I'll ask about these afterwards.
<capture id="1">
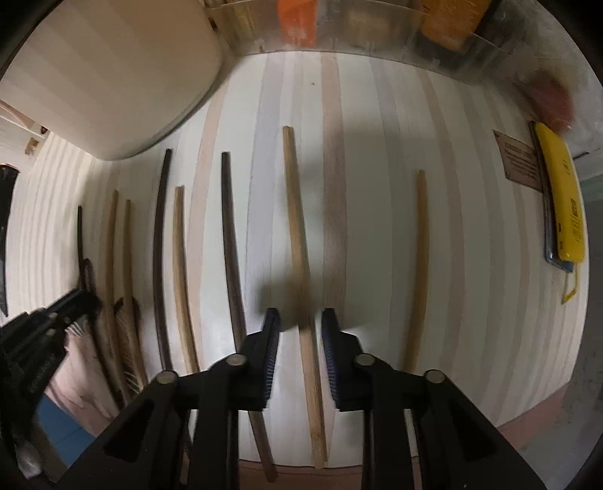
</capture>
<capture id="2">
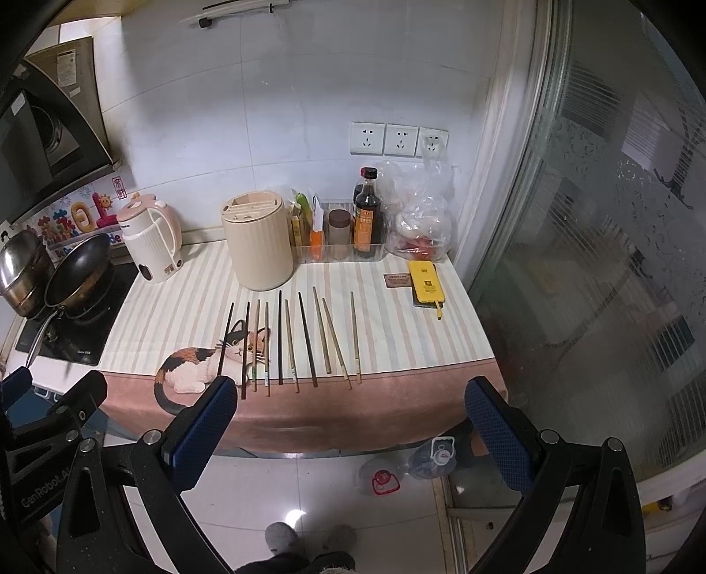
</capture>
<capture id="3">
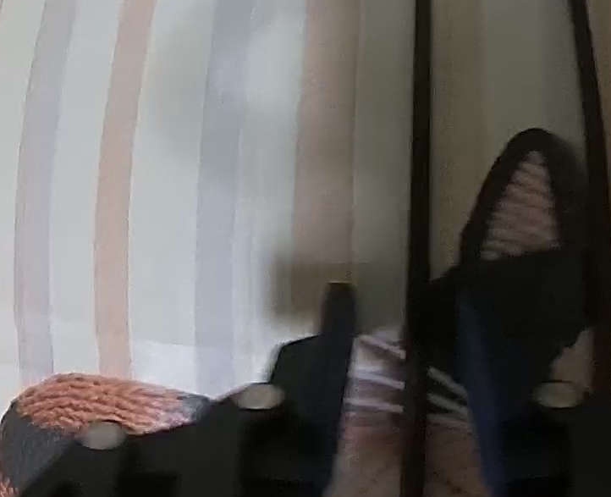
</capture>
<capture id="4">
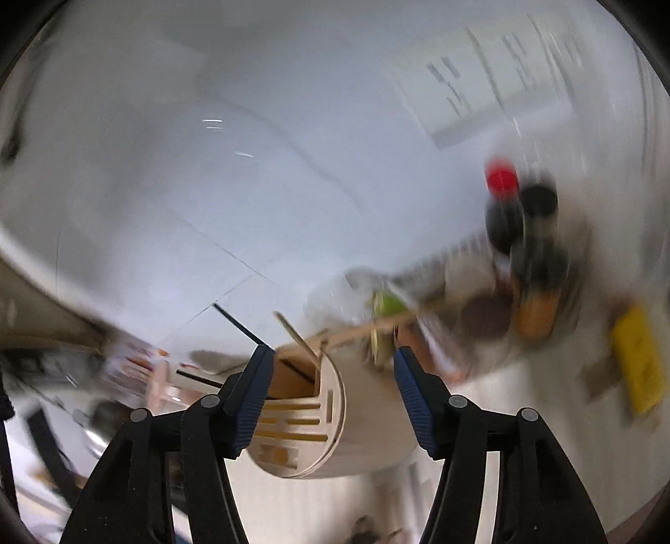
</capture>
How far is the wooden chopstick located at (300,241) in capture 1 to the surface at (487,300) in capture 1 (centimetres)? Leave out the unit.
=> 13.4
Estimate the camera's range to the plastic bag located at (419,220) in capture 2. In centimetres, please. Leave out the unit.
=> 58.8
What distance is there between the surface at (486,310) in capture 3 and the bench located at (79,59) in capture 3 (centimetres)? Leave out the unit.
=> 12.7
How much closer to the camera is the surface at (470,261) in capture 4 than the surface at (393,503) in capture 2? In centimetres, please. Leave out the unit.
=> 53.4
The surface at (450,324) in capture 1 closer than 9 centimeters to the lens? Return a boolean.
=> false
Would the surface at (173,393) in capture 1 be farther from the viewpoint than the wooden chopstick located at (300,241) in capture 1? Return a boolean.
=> false
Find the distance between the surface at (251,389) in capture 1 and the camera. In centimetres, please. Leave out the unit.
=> 6.5
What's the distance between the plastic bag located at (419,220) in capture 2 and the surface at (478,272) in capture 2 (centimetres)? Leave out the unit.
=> 26.2
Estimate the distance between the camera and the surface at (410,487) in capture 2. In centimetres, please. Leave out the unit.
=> 88.6
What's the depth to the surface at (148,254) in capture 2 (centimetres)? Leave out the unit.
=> 53.6
